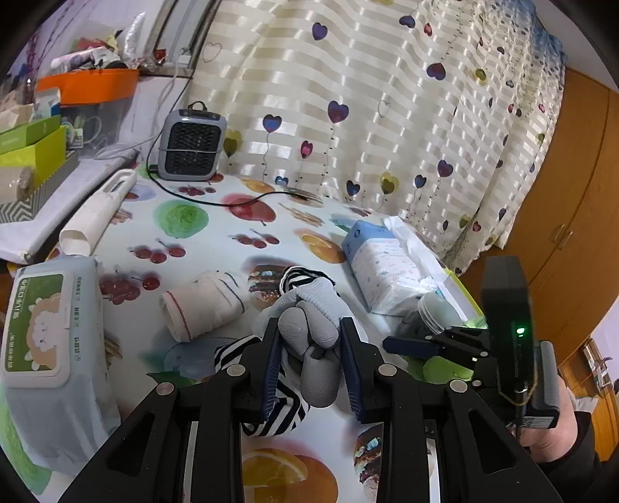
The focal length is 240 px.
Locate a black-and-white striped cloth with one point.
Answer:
[278, 402]

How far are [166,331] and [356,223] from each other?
11.68 inches

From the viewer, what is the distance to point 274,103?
46.8 cm

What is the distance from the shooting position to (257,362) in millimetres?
85

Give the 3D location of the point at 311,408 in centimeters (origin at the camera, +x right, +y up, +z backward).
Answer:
(0.2, -12.2, -17.4)

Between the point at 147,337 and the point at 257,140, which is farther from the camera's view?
the point at 257,140

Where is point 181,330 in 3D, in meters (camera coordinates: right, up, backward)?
(-0.095, -0.050, -0.155)

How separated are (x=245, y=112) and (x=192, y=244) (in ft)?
1.27

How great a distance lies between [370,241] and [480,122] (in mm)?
782

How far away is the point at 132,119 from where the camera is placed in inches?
17.01

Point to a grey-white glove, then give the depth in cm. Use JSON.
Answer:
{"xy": [309, 321], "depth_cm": 11.4}

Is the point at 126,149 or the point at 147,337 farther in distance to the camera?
the point at 126,149

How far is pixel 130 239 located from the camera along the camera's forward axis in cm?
23.2

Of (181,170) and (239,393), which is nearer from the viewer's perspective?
(239,393)

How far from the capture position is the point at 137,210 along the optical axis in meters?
0.28

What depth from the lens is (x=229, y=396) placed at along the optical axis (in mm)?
64

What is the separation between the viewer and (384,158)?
2.160 ft

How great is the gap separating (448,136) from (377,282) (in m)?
0.71

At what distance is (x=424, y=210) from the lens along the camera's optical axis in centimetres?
84.1
